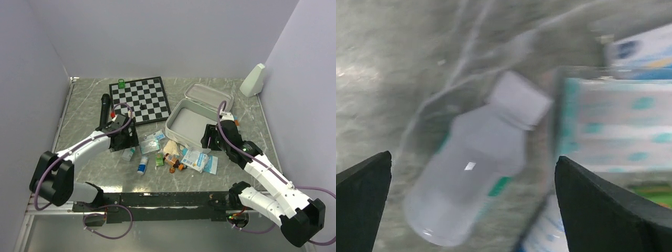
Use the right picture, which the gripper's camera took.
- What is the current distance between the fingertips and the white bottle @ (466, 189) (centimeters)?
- About 1.7 cm straight-line.
